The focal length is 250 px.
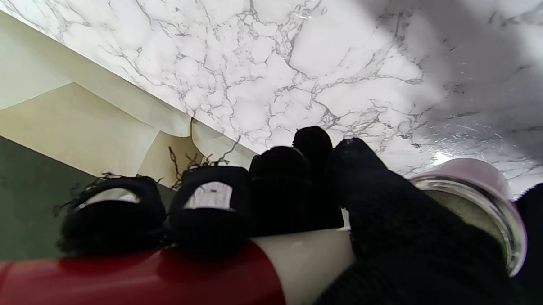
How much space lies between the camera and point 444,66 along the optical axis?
21.9 centimetres

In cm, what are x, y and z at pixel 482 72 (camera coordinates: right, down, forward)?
(17.7, -6.7, 21.4)

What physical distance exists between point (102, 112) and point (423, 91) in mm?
545

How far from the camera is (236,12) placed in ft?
0.754

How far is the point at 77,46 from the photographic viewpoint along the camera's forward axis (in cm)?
36.2

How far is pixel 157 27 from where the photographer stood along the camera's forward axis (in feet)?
0.909

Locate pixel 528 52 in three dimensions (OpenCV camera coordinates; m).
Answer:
(0.191, -0.074, 0.188)

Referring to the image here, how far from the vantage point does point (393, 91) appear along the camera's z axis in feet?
0.863

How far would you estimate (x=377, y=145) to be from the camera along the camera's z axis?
36.5cm

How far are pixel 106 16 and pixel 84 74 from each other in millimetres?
231

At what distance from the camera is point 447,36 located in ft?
0.639

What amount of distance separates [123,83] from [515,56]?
1.903ft

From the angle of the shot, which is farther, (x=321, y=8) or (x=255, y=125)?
(x=255, y=125)

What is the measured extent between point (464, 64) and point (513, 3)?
0.175 feet

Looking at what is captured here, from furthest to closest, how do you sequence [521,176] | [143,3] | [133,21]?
[521,176]
[133,21]
[143,3]

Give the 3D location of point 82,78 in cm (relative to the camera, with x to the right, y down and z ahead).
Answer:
(-36.4, -14.3, 45.3)

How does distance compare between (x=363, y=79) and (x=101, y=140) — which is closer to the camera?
(x=363, y=79)

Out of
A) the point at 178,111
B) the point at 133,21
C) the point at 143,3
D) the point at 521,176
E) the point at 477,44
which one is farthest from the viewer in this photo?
the point at 178,111

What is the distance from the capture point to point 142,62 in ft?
1.141

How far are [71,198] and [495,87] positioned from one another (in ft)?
2.033

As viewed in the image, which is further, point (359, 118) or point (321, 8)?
point (359, 118)

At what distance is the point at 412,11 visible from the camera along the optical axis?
186 millimetres

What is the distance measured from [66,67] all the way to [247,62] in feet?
1.271
